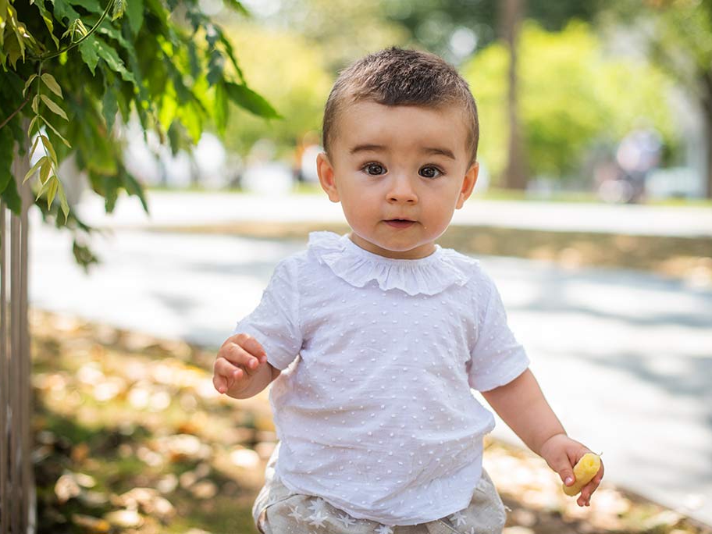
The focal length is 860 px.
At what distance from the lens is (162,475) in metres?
3.45

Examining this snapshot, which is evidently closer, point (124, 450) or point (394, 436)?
point (394, 436)

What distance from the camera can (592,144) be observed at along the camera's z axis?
3392cm

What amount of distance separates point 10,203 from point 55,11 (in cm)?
57

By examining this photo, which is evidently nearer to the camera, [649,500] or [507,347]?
[507,347]

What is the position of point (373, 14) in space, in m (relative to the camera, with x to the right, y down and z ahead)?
(0.88, -12.59, 43.12)

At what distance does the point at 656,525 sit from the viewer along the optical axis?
3.09 metres

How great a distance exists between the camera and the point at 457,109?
1.86m

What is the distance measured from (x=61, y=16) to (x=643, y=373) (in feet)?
14.2

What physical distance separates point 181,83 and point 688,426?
3.06 metres

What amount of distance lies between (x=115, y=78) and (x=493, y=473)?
2.33 metres

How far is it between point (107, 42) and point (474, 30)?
1898 inches

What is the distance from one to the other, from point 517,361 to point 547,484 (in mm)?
1700

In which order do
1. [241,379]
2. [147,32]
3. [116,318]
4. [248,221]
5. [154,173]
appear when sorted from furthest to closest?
[154,173], [248,221], [116,318], [147,32], [241,379]

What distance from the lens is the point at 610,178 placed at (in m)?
32.4

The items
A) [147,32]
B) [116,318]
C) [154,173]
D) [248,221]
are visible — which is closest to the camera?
[147,32]

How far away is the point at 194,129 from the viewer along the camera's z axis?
8.47 feet

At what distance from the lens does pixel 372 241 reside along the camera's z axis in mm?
1898

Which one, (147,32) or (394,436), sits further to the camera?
(147,32)

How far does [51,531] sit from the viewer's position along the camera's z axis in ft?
9.44

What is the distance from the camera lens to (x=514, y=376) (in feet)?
6.61

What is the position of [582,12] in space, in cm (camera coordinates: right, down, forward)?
(1133, -1273, 4320)

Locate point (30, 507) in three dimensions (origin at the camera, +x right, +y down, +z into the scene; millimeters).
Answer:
(-1041, 771, 2783)
